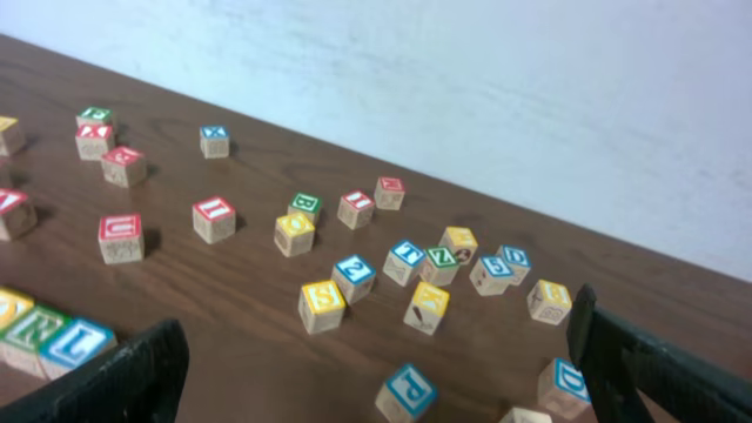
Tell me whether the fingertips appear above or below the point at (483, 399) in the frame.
above
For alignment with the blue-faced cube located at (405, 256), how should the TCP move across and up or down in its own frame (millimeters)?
33 mm to the right, 134 mm down
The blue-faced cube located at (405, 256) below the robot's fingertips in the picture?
no
